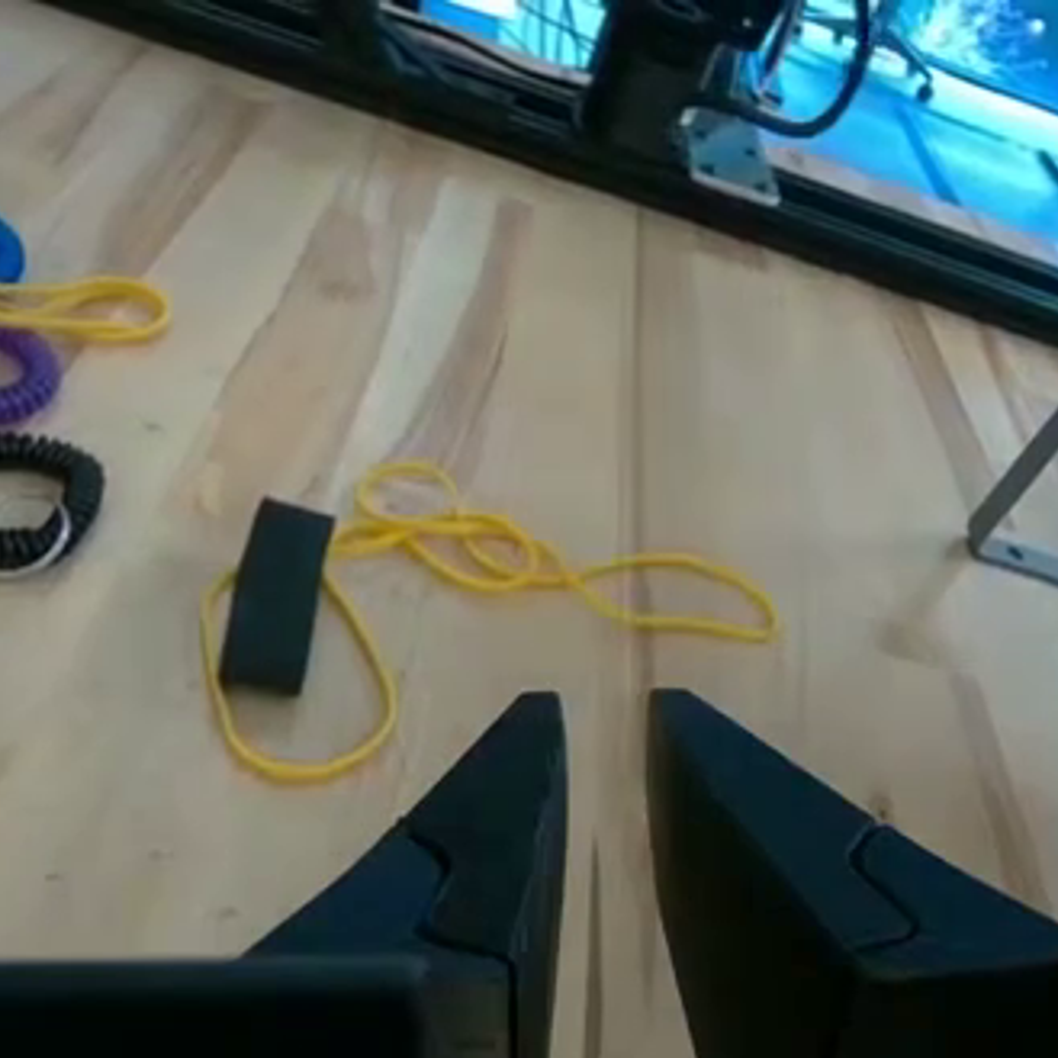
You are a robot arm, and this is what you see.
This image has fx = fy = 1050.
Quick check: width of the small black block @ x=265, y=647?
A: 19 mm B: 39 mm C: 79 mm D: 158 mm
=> A: 19 mm
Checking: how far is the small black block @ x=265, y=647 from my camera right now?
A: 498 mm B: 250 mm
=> B: 250 mm
